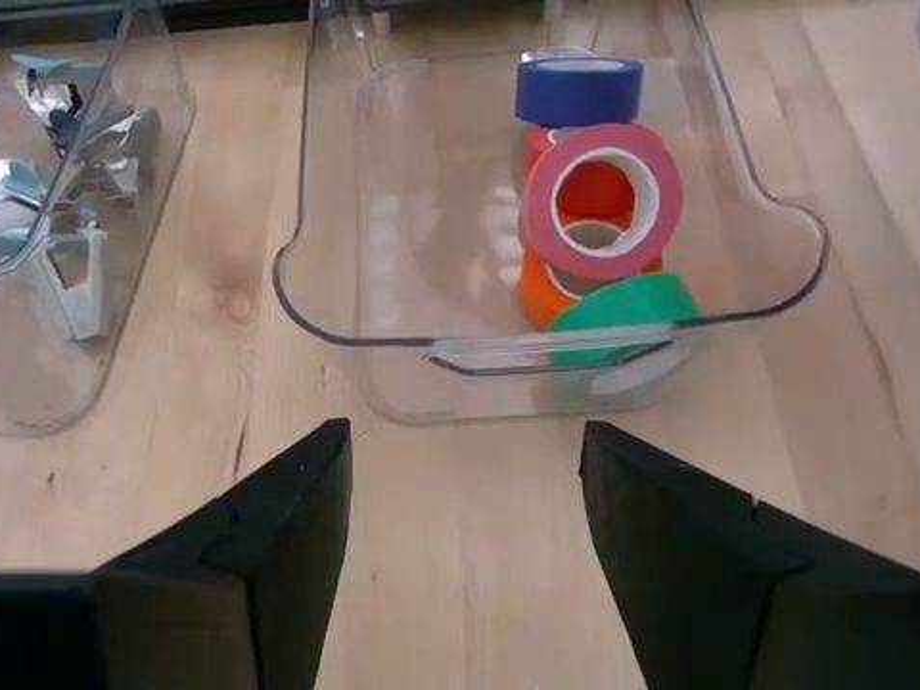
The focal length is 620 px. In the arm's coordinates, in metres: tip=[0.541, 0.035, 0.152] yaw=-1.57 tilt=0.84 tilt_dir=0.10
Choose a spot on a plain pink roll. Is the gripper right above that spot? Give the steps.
Plain pink roll: at (621, 144)
Where the gripper would land: (479, 568)
Error right in the picture ≈ 0.063 m
Error up in the picture ≈ 0.151 m
Picture right, in the arm's axes = (cos(yaw), sin(yaw)) = (cos(-1.57), sin(-1.57)) = (0.001, -1.000)
Picture up, in the arm's axes = (-sin(yaw), cos(yaw)) = (1.000, 0.001)
Move = error right × picture right + error up × picture up = 0.063 × (0.001, -1.000) + 0.151 × (1.000, 0.001) = (0.151, -0.063) m
Target = tip + move = (0.541, 0.035) + (0.151, -0.063) = (0.692, -0.028) m
Length of the move = √(0.151² + (-0.063)²) = 0.164 m
Lined up (within 0.02 m)? 0.164 ≥ 0.02, so no
